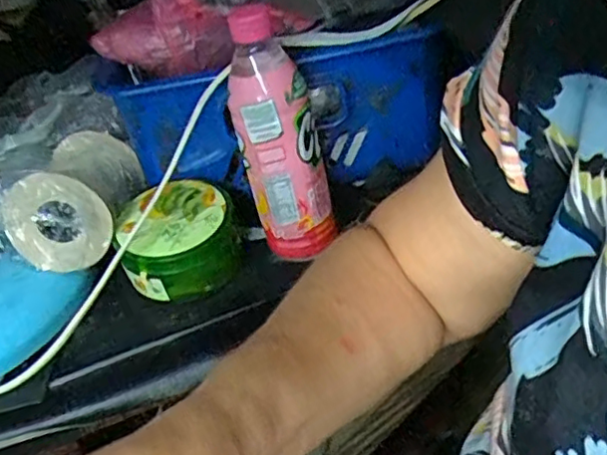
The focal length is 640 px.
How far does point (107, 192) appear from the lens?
22.09 inches

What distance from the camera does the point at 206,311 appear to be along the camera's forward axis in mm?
527

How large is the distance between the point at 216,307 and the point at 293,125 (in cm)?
16.6

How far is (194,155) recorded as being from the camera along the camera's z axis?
554mm

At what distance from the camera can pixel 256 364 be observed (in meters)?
0.262

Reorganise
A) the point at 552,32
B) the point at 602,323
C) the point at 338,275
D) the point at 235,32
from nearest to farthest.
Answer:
the point at 602,323, the point at 552,32, the point at 338,275, the point at 235,32

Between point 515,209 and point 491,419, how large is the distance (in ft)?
0.413

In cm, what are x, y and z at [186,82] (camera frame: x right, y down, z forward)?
(-9.6, -12.0, 52.2)

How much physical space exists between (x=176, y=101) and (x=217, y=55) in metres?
0.072

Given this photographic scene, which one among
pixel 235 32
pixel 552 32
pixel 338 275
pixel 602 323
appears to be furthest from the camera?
pixel 235 32

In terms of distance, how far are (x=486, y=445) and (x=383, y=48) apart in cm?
33.4

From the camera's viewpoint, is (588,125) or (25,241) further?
(25,241)

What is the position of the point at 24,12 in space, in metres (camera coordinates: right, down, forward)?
(-0.514, -0.397, 1.168)

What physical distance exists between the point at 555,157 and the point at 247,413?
0.149 meters

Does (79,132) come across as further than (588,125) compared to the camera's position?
Yes

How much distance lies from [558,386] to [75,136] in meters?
0.495

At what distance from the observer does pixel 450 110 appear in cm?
30.7

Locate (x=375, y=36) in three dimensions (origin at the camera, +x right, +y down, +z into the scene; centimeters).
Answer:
(6.0, -16.0, 53.2)

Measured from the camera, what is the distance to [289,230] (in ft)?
1.734

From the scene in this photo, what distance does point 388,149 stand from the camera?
23.07 inches

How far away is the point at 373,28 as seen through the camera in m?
0.539

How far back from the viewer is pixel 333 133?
56.6 cm

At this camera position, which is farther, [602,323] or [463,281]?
[463,281]
